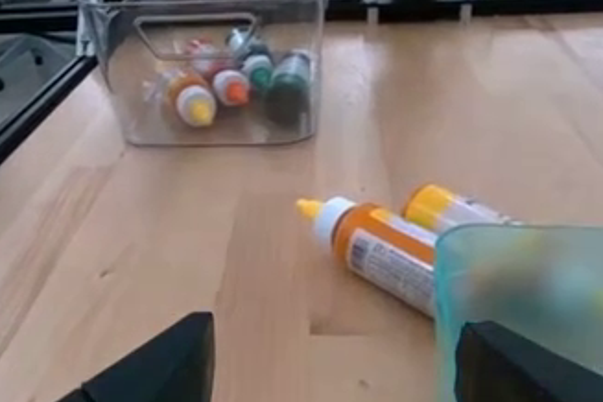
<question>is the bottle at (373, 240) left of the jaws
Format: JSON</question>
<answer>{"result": false}</answer>
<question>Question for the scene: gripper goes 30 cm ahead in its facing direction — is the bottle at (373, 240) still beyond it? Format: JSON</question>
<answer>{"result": false}</answer>
